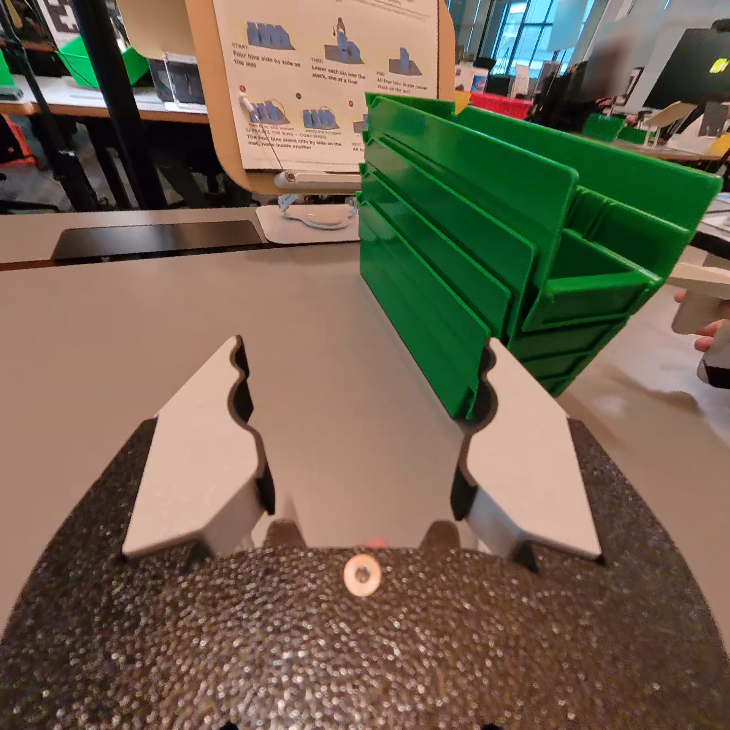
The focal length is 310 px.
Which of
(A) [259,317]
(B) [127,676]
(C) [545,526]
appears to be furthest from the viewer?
(A) [259,317]

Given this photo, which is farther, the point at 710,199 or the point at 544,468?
the point at 710,199

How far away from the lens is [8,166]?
7.909 feet

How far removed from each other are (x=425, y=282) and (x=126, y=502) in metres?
0.24

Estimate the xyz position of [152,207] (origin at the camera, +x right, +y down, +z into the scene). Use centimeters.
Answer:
(-47.6, -35.3, 68.7)

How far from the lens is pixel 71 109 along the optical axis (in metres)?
1.07

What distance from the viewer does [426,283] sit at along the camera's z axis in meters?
0.26

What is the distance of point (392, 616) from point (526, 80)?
6548 mm

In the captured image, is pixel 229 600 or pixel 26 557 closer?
pixel 229 600

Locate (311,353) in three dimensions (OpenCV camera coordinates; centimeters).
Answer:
(-5.4, -1.2, 30.9)

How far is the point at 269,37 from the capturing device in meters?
0.34

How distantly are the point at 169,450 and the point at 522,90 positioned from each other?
6.45 metres

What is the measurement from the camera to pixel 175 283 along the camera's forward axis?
37.0 cm

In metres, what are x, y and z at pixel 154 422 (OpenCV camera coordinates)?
(-0.058, 0.016, 0.084)

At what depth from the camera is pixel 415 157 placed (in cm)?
24.8

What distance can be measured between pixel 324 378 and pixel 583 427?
22.5 cm

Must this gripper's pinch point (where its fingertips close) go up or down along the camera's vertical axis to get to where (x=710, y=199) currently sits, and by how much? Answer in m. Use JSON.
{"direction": "up", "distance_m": 0.073}

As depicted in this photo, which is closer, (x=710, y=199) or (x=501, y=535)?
(x=501, y=535)

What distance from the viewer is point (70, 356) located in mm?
272

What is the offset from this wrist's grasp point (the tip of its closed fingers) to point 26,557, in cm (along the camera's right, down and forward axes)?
(-18.6, 12.0, 1.5)

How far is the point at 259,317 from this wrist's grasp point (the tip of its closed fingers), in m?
0.23

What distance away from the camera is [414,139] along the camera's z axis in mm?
242

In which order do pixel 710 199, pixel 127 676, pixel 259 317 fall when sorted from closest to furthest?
pixel 127 676
pixel 710 199
pixel 259 317

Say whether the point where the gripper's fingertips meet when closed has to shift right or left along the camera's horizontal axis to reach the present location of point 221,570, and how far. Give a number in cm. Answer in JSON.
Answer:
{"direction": "left", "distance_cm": 2.4}

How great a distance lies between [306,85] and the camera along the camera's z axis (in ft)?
1.21

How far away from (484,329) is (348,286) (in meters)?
0.25

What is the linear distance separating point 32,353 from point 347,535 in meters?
0.32
